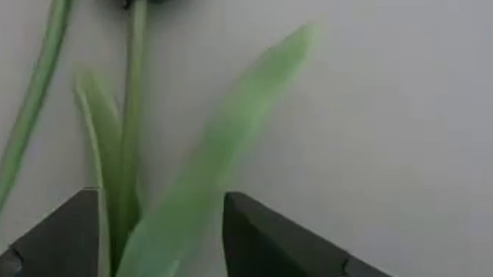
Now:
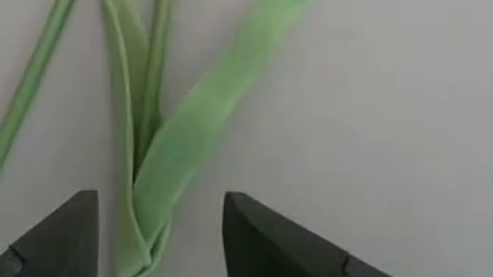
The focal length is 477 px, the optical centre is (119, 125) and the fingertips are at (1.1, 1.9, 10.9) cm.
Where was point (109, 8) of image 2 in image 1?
[82, 102]
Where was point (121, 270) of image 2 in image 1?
out of view
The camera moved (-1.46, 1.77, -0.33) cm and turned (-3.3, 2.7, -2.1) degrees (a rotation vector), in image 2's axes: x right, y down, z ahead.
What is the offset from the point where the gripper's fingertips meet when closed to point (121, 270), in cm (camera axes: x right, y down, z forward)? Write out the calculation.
Match in image 1: out of view, so can't triangulate
Depth ~ 14.0 cm
Right of the camera = (x - centre x) * depth / focal length = (121 - 119) * 14.0 / 477 = 0.1 cm
Down from the camera = (y - centre y) * depth / focal length = (270 - 125) * 14.0 / 477 = 4.3 cm
Offset = (right, down, depth) - fingertips = (0.1, 4.3, 14.0) - (1.1, 1.9, 10.9) = (-1.0, 2.4, 3.1) cm
Is that point where the fingertips would close? no
